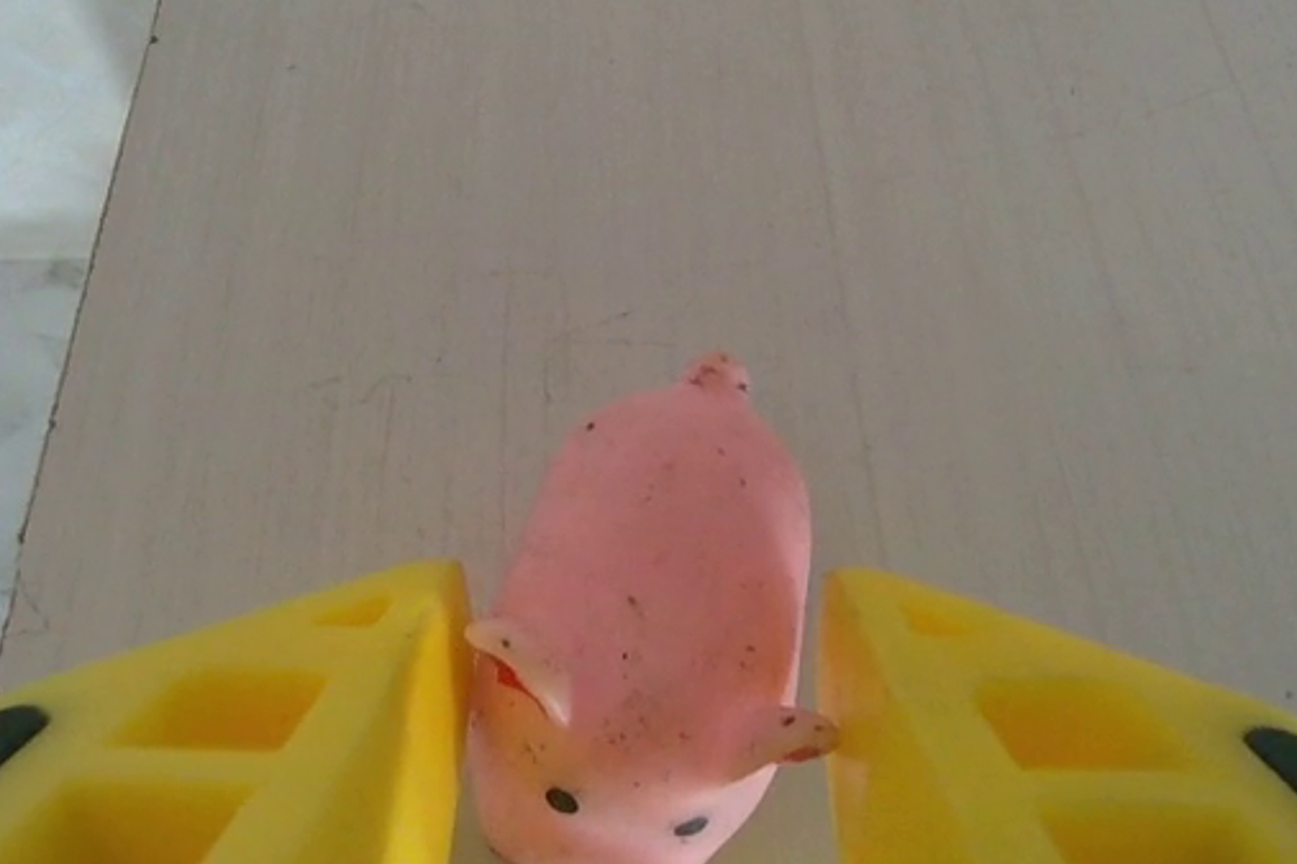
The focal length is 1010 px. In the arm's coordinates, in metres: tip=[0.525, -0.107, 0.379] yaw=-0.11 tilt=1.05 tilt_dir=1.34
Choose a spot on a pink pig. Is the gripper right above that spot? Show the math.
Pink pig: pixel (639, 642)
Spot straight below the gripper: (650, 618)
Gap right in the picture ~ -0.003 m
Gap up in the picture ~ -0.004 m
Picture right, in the arm's axes = (cos(yaw), sin(yaw)) = (cos(-0.11), sin(-0.11)) = (0.994, -0.110)
Picture up, in the arm's axes = (-sin(yaw), cos(yaw)) = (0.110, 0.994)
Move = gap right * picture right + gap up * picture up = -0.003 * (0.994, -0.110) + (-0.004) * (0.110, 0.994) = (-0.003, -0.004) m
Goal = tip + move = (0.525, -0.107) + (-0.003, -0.004) = (0.522, -0.111) m
Distance to move = sqrt((-0.003)**2 + (-0.004)**2) = 0.005 m
Lined up (within 0.02 m)? 0.005 < 0.02, so yes
